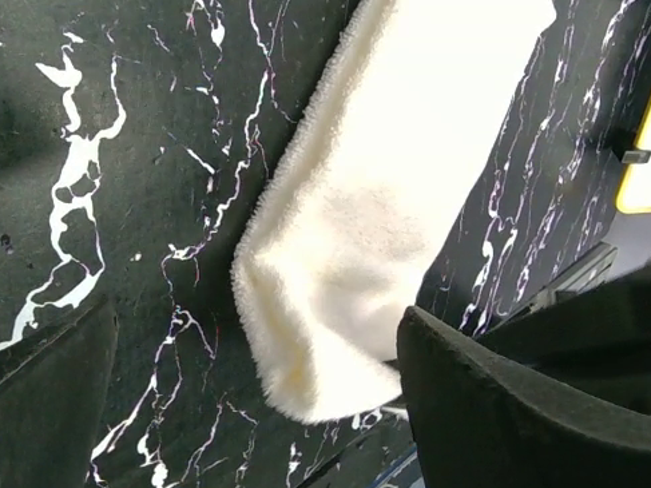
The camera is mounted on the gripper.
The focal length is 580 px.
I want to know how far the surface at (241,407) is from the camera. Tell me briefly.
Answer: Depth: 28.9 centimeters.
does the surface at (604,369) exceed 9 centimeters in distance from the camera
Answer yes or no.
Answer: yes
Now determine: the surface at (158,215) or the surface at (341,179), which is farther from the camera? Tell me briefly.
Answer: The surface at (341,179) is the more distant one.
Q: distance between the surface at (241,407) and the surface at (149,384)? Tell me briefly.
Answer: Roughly 7.1 centimeters.
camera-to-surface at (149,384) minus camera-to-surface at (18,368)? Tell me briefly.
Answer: The gap is 14.0 centimeters.
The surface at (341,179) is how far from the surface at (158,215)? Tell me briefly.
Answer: It comes to 8.5 centimeters.
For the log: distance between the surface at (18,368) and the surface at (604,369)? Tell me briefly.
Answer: Looks like 20.0 centimeters.
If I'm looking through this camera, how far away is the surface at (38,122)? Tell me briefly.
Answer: Roughly 15.4 centimeters.
